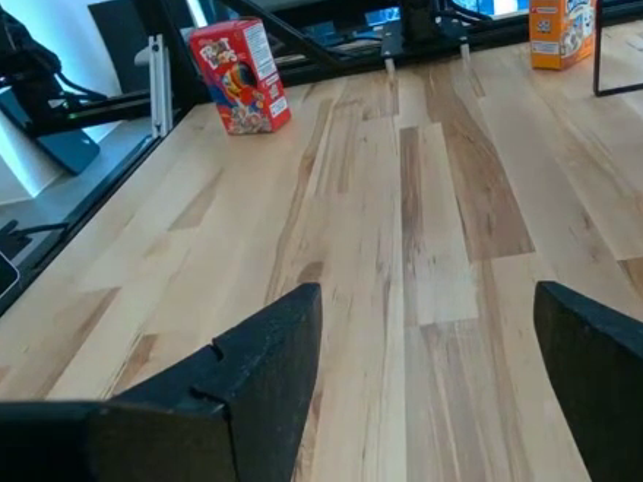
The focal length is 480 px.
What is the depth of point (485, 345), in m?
0.257
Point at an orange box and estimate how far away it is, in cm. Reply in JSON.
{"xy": [570, 35], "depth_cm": 54.2}
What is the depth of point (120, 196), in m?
0.509
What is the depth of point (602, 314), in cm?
8.5
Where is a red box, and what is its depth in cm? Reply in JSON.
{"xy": [228, 43], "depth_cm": 52.0}
